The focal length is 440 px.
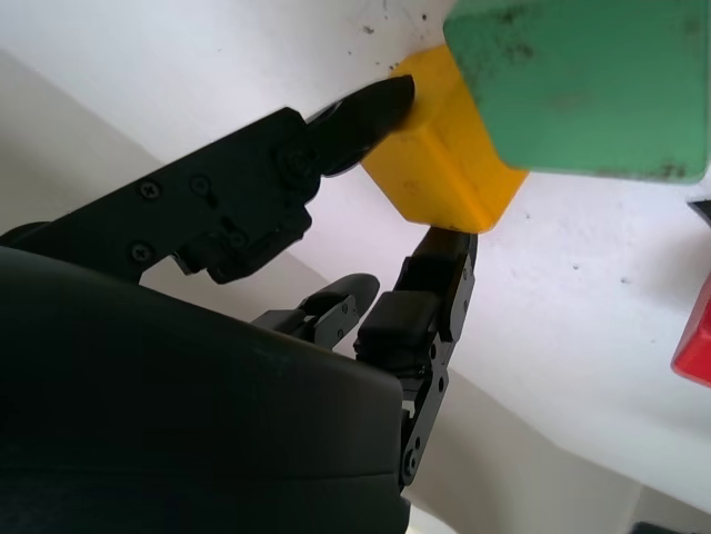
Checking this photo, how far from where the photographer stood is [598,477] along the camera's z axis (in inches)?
36.73

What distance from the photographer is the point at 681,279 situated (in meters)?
0.207

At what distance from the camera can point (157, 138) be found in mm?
515

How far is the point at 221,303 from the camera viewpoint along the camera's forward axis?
74.9 centimetres

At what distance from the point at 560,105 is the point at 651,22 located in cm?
2.5

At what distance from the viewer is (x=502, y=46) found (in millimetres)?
90

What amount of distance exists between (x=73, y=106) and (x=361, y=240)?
463mm

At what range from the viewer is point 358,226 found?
0.412 meters

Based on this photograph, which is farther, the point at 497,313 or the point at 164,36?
the point at 497,313

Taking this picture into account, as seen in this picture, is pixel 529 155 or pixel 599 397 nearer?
pixel 529 155

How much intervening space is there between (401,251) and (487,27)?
1.055ft

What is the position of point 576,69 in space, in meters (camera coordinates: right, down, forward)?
(0.041, -0.039, 0.085)

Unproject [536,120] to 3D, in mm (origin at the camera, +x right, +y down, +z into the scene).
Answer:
(40, -34, 102)

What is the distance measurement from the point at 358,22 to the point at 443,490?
97.4 cm

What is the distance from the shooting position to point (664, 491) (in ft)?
2.385

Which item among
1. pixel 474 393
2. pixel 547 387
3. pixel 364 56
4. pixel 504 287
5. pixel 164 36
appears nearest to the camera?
pixel 364 56

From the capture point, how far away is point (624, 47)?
7.6 centimetres

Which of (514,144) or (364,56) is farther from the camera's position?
(364,56)

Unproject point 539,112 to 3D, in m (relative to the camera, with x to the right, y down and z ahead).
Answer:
(0.040, -0.035, 0.099)

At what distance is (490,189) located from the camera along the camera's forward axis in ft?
0.462

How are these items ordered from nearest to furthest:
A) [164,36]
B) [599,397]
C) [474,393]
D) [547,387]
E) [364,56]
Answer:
[364,56] → [164,36] → [599,397] → [547,387] → [474,393]

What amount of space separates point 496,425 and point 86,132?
890mm

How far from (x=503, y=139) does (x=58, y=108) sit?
690mm
